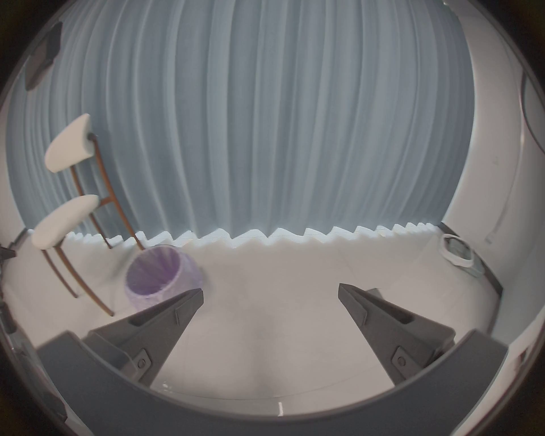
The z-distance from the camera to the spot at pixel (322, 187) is 73.4 centimeters.
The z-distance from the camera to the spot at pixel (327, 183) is 72.1 centimeters.
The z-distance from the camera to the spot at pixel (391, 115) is 51.6 centimeters.
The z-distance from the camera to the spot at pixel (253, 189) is 75.6 centimeters.
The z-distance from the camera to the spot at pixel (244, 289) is 60.6 centimeters.
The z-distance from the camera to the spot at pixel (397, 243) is 85.9 centimeters.
